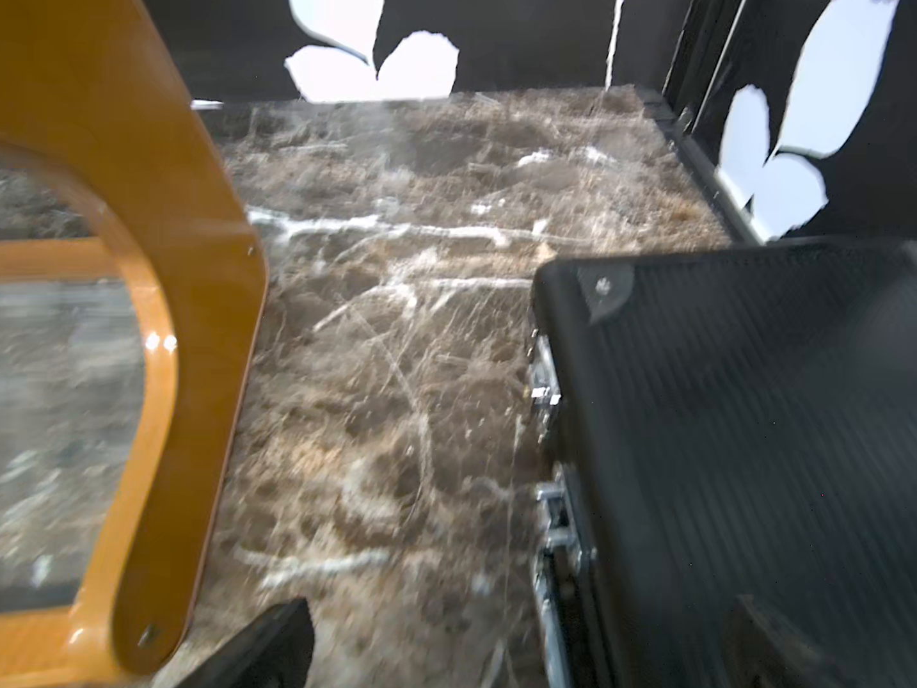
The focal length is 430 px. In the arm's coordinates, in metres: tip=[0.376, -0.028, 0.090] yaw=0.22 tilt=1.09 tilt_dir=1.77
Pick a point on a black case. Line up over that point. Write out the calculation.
Black case: at (834, 445)
Spot straight below the gripper: (505, 654)
Offset right in the image ≈ 0.106 m
Offset up in the image ≈ 0.052 m
Image right, in the arm's axes = (cos(yaw), sin(yaw)) = (cos(0.22), sin(0.22)) = (0.976, 0.218)
Image up, in the arm's axes = (-sin(yaw), cos(yaw)) = (-0.218, 0.976)
Move = offset right × image right + offset up × image up = 0.106 × (0.976, 0.218) + 0.052 × (-0.218, 0.976) = (0.092, 0.074) m
Goal = tip + move = (0.376, -0.028) + (0.092, 0.074) = (0.468, 0.046) m
Length of the move = √(0.092² + 0.074²) = 0.118 m
Lined up already (within 0.02 m)? 0.118 ≥ 0.02, so no
